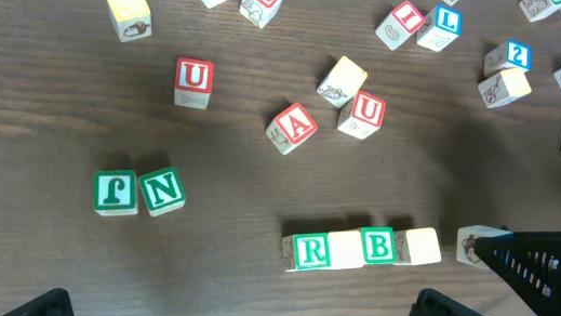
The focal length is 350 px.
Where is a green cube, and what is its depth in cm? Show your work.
Pixel: (161, 184)
Endpoints: (156, 171), (169, 210)
Span in the image = sqrt((169 - 156)^2 + (210 - 171)^2) = 41 px
Actual span ≈ 3.2 cm
Distance from the camera = focal length * actual span / span in the image = 350 * 3.2 / 41 = 27.3 cm
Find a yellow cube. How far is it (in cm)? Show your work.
Pixel: (130, 10)
Endpoints: (112, 18), (150, 8)
Span in the image = sqrt((150 - 112)^2 + (18 - 8)^2) = 39 px
Actual span ≈ 3.3 cm
Distance from the camera = focal length * actual span / span in the image = 350 * 3.3 / 39 = 29.6 cm
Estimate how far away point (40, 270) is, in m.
0.267
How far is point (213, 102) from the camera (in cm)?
32.5
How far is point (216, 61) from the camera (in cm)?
33.5
